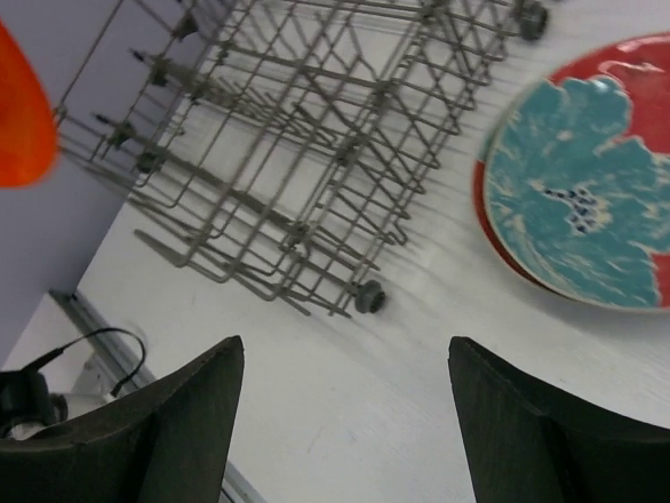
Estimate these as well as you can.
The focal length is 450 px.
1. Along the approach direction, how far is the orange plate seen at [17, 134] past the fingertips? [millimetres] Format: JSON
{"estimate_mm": 108}
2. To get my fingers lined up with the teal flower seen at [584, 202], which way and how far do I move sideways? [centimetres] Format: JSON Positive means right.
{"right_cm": 18.1}
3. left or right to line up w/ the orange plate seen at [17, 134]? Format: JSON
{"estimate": "left"}
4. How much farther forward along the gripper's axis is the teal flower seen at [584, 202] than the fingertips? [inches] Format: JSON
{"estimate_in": 7.2}
